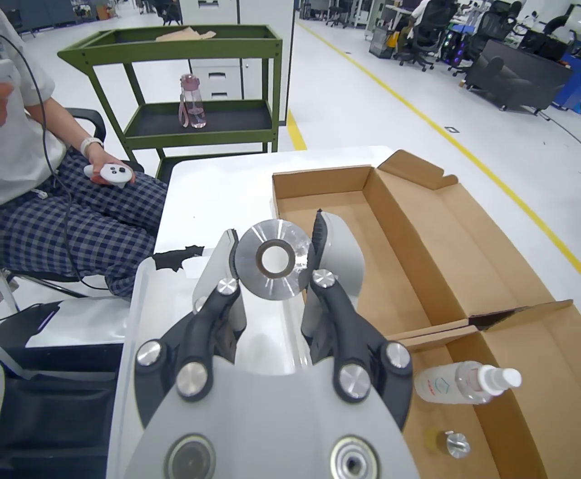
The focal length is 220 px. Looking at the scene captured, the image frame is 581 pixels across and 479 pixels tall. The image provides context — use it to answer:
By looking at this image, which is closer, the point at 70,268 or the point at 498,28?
the point at 70,268

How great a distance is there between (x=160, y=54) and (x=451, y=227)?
38.28 inches

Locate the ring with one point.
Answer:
(277, 286)

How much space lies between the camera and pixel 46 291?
0.67 metres

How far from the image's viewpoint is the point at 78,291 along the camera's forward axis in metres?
0.67

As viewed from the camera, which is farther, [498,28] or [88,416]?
[498,28]

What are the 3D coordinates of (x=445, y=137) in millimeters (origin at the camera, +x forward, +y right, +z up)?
(1945, 1526, 884)

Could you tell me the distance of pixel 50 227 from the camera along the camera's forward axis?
0.45 meters

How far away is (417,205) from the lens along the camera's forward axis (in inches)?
16.27

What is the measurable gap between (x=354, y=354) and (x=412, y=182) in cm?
52.9

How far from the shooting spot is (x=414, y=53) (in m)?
3.44

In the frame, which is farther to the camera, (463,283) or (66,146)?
(66,146)

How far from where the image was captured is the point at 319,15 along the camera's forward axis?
16.618ft

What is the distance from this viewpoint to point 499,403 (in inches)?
8.75

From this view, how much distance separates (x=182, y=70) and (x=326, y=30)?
4.26 metres

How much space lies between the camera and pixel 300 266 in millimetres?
109

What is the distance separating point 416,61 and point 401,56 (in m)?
0.34

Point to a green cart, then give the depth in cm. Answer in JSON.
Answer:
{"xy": [181, 47], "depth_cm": 67.1}

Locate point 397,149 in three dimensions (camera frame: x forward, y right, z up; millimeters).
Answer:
(1761, 946, 683)
